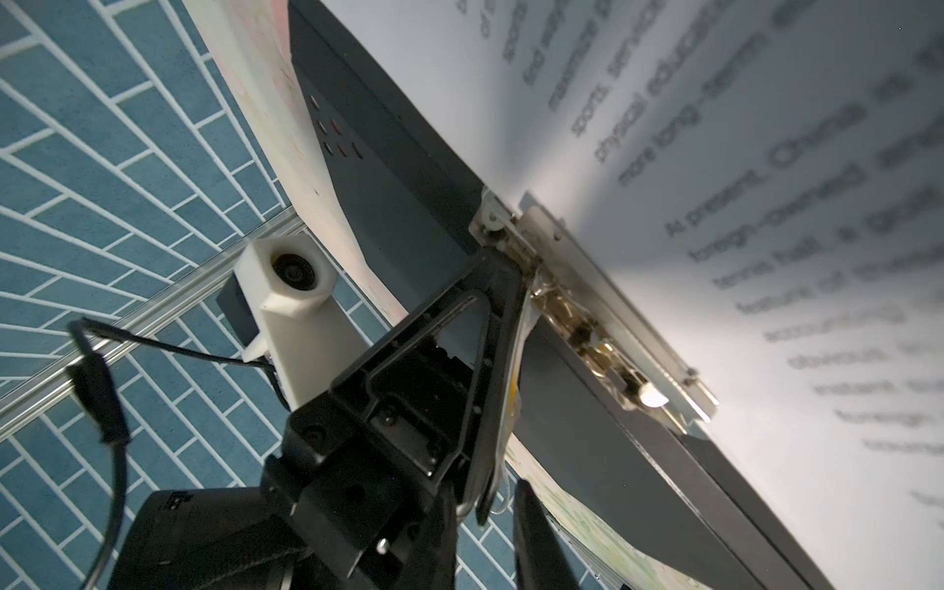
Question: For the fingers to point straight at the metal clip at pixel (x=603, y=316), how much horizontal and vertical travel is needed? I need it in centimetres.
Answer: Shift 3.7 centimetres right and 4.2 centimetres up.

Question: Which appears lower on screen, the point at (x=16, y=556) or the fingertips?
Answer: In the camera image, the point at (x=16, y=556) appears lower than the fingertips.

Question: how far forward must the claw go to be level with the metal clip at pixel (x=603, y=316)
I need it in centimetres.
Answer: That'd be 2.2 centimetres.

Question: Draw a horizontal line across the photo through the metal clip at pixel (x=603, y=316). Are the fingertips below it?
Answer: Yes.

